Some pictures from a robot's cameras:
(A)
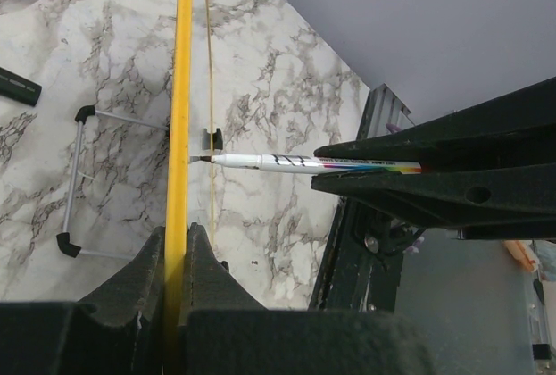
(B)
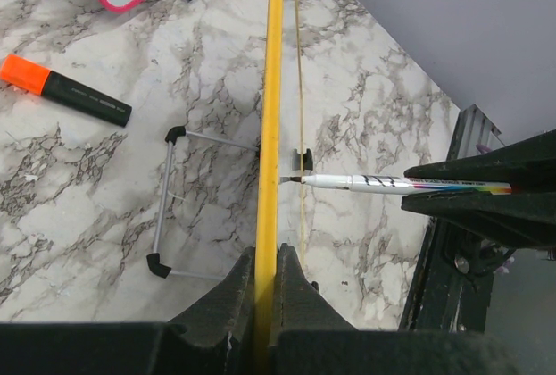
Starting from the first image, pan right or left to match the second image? left
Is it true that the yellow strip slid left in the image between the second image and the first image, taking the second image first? yes
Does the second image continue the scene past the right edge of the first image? no
